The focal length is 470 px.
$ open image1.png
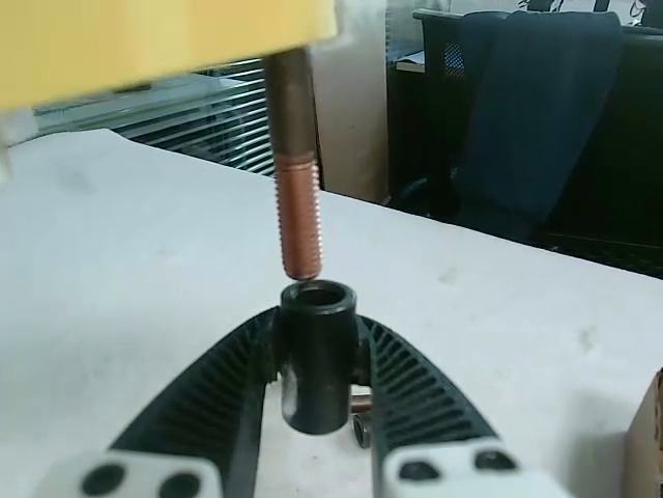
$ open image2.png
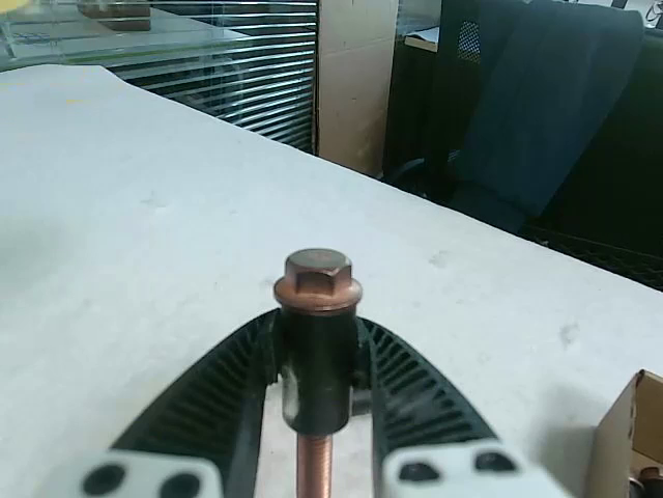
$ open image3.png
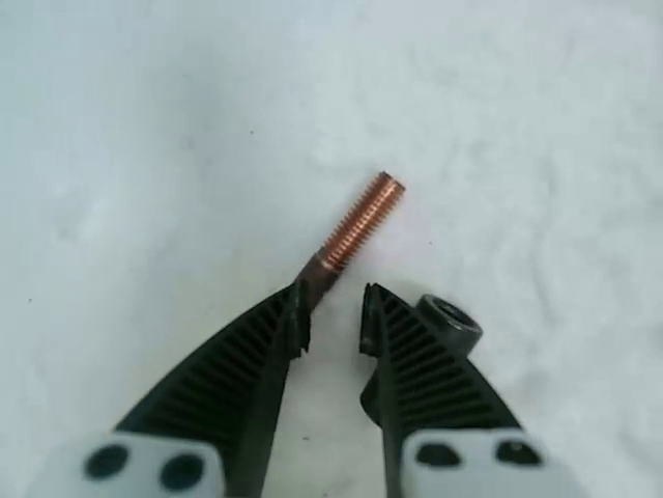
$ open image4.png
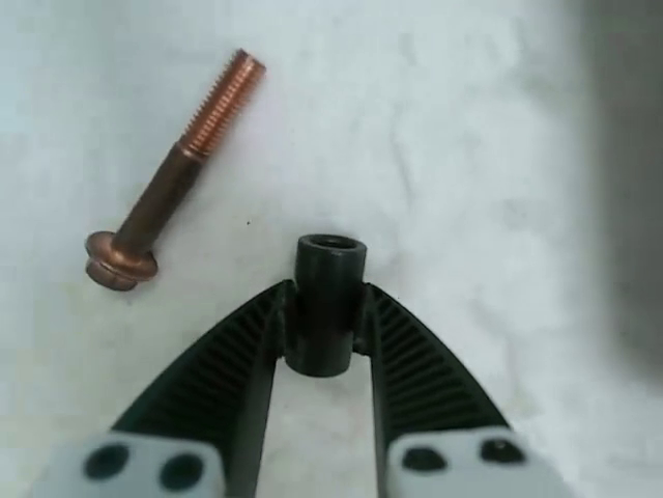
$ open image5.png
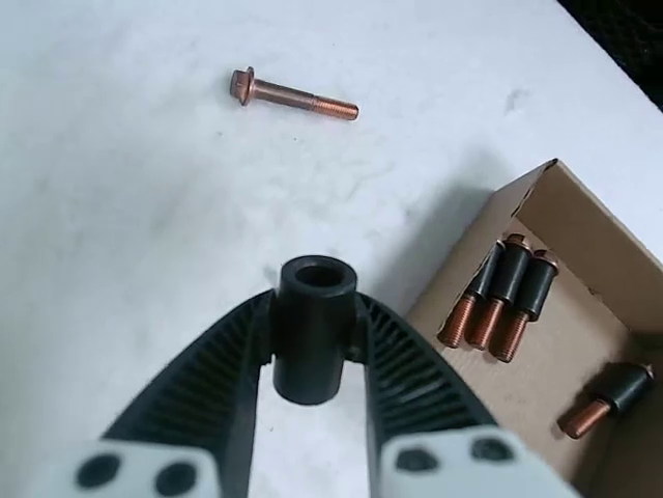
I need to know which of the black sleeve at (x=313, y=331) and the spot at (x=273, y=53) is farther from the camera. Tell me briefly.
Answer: I think the spot at (x=273, y=53).
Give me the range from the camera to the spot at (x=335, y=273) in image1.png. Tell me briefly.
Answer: Roughly 388 millimetres.
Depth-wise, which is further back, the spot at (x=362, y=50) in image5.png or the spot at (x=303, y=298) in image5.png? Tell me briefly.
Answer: The farther one is the spot at (x=362, y=50) in image5.png.
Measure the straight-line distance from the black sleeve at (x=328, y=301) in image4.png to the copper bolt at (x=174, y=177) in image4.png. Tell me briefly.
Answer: I get 48 millimetres.
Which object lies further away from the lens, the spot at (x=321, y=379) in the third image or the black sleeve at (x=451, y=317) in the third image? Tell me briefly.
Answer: Farther: the spot at (x=321, y=379) in the third image
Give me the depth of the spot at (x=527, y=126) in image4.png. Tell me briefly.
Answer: Somewhere near 98 millimetres.
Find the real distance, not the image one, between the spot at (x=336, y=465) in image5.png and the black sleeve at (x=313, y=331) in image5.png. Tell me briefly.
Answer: They're about 122 millimetres apart.
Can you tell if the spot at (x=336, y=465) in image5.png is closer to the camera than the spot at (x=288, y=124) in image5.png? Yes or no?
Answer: yes
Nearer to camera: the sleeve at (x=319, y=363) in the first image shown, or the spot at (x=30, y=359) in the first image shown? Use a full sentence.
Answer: The sleeve at (x=319, y=363) in the first image shown is nearer.
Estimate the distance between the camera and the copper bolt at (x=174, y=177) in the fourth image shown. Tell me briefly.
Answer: Depth: 114 millimetres.
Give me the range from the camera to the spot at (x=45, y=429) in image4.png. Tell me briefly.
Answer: That's 154 millimetres.
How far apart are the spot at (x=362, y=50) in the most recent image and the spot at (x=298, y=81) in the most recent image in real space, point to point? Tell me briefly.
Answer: Roughly 54 millimetres in a straight line.
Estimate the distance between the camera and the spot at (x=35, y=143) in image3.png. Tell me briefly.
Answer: It's 179 millimetres away.
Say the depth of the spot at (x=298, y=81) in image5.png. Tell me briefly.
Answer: 273 millimetres, roughly.
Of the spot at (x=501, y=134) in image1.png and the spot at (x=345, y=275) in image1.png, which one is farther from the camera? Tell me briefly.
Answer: My answer is the spot at (x=501, y=134) in image1.png.
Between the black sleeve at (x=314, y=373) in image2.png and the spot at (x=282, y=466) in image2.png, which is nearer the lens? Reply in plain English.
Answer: The black sleeve at (x=314, y=373) in image2.png, by the look of it.
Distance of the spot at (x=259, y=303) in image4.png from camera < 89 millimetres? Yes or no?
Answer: no
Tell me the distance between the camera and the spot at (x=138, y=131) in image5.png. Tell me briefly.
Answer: Somewhere near 229 millimetres.
